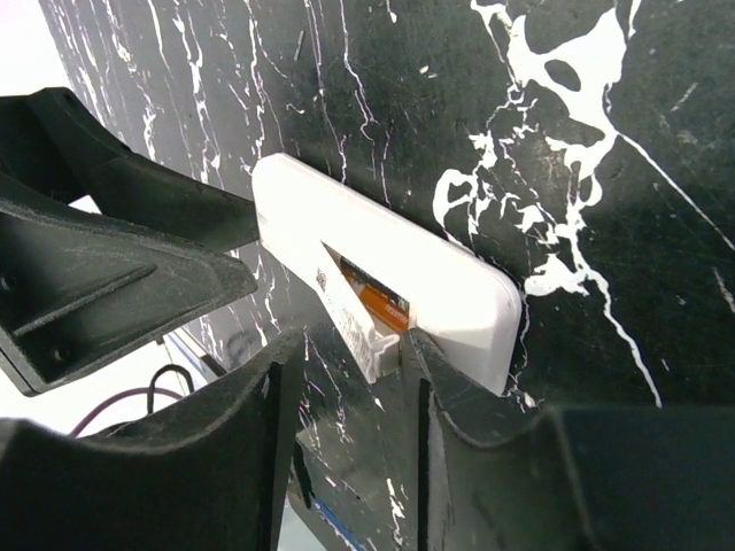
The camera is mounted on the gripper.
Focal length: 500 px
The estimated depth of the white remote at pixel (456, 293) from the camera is 0.136 meters.
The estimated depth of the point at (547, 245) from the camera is 0.127 meters.
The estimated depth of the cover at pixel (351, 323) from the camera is 0.159 meters.
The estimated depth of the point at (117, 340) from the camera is 0.183 meters.
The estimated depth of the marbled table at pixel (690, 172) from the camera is 0.094 meters.
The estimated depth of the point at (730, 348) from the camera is 0.099 meters.
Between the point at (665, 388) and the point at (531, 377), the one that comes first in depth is the point at (665, 388).
